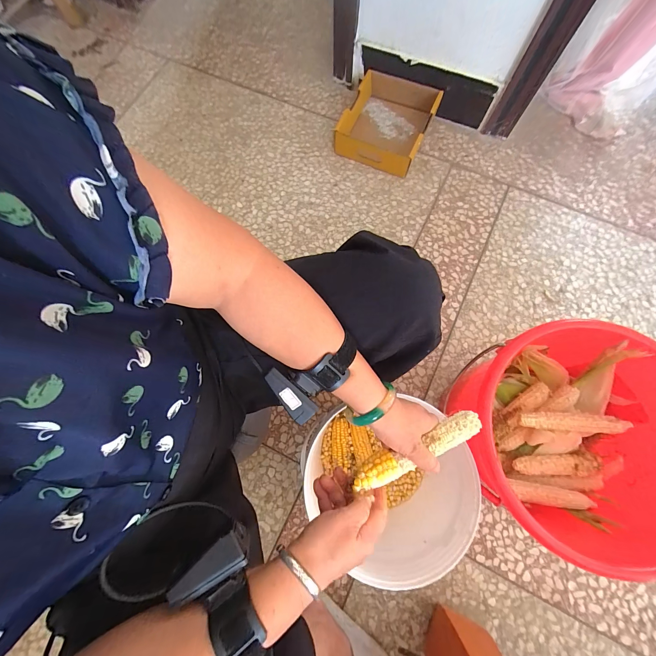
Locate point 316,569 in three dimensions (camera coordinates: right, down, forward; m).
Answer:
(-0.010, 0.214, 0.252)

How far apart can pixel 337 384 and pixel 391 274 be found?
12.6 cm

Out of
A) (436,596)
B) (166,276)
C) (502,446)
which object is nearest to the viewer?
(166,276)

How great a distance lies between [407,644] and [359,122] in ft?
4.144

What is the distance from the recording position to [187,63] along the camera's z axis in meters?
0.962

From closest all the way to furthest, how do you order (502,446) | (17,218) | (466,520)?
(17,218) < (466,520) < (502,446)

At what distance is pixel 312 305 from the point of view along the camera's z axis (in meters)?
0.274

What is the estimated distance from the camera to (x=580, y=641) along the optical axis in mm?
557

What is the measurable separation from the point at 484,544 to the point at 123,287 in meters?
0.791

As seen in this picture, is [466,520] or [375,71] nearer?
[466,520]

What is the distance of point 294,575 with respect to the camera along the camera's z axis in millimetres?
248

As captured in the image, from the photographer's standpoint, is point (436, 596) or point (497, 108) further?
point (497, 108)

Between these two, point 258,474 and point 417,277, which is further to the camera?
point 258,474

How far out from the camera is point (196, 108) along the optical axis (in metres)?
0.917

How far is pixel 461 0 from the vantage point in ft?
2.377

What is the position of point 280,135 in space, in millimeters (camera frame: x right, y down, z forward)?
(-142, -579, 855)

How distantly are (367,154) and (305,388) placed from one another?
30.05 inches

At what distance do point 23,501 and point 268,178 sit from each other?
33.73 inches

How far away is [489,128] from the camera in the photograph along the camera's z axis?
80.6cm

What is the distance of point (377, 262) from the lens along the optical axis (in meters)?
0.296

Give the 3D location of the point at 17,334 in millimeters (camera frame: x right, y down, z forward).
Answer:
(-135, 3, 124)

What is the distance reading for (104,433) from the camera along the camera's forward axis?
0.177 meters

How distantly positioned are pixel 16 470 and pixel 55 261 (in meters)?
0.125
